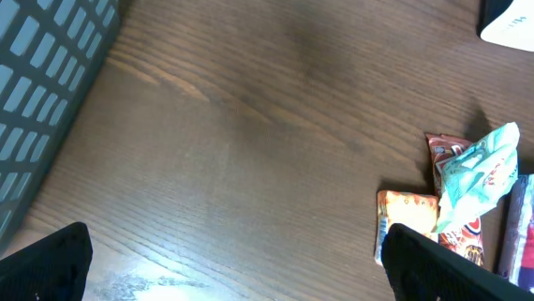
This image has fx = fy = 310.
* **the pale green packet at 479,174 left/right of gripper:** right
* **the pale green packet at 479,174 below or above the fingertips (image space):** above
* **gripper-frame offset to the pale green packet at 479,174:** right by 233 mm, down by 91 mm, forward by 171 mm
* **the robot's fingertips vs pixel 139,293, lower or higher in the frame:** higher
